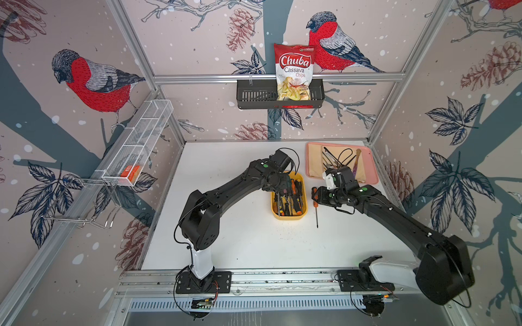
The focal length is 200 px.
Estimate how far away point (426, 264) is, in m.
0.412
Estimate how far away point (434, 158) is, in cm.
80.8
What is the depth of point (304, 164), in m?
1.096
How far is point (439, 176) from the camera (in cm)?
79.1
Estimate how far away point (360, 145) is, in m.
1.224
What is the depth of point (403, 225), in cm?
47.9
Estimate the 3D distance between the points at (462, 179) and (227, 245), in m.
0.920
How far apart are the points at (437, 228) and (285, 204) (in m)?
0.623
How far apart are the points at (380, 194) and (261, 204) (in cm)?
53.5
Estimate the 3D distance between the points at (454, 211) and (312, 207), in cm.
52.4
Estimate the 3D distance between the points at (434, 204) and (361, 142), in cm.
51.0
